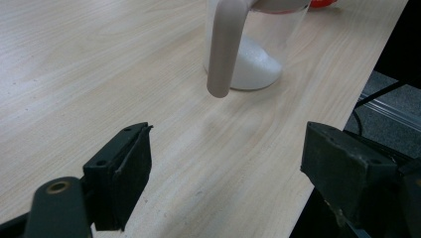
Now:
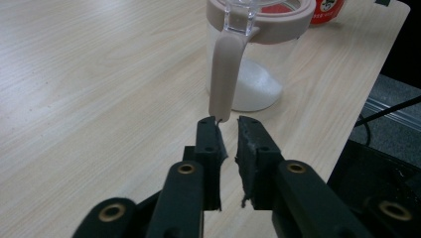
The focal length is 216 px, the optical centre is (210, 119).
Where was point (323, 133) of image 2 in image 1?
[323, 113]
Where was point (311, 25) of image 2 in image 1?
[311, 8]
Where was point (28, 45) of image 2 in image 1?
[11, 17]
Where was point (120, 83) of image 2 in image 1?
[113, 59]
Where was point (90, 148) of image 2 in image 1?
[80, 123]
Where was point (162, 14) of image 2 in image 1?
out of view
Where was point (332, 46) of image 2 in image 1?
[332, 30]
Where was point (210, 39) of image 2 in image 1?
[210, 9]
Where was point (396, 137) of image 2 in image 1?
[387, 131]
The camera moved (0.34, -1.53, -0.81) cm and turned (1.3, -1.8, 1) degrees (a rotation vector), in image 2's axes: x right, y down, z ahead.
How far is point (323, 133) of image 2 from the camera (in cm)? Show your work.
Match in image 1: (323, 113)
Lens distortion: small
Without the rotation = (323, 113) rotated by (-1.3, 1.8, -1) degrees = (332, 116)
Shift in y = 116 − 133 = -17 px
Pixels from centre = 116 − 119 = -3 px
Depth = (focal length × move down − pixels from centre × move ahead) / shift = (216 × (-1.53) − (-3) × (-0.81)) / (-17) = (-330.48 − 2.43) / (-17) = -332.91 / (-17) = 19.6 cm
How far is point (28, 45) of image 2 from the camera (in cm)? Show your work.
Match in image 1: (11, 17)
Lens distortion: small
Without the rotation = (11, 17) rotated by (-1.3, 1.8, -1) degrees = (23, 29)
Shift in y = 29 − 45 = -16 px
Pixels from centre = 29 − 119 = -90 px
Depth = (focal length × move down − pixels from centre × move ahead) / shift = (216 × (-1.53) − (-90) × (-0.81)) / (-16) = (-330.48 − 72.9) / (-16) = -403.38 / (-16) = 25.2 cm
